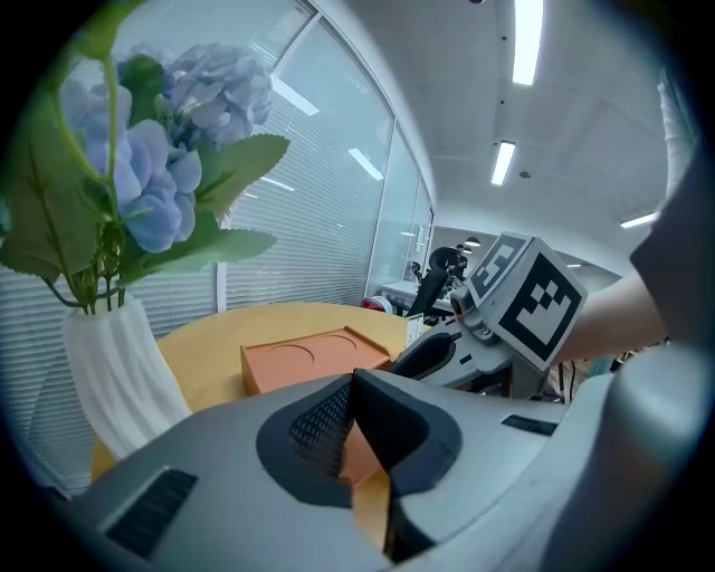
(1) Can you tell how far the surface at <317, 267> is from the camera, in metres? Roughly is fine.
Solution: It's roughly 0.93 metres from the lens.
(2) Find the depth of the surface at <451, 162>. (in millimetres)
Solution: Maybe 2605 millimetres.
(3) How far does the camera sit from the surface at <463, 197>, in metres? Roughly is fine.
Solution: Around 3.44 metres.
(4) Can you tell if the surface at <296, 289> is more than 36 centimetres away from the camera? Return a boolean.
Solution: true
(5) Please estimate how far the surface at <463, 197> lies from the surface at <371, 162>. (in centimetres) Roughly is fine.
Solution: Roughly 361 centimetres.
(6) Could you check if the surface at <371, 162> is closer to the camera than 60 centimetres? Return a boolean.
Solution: false
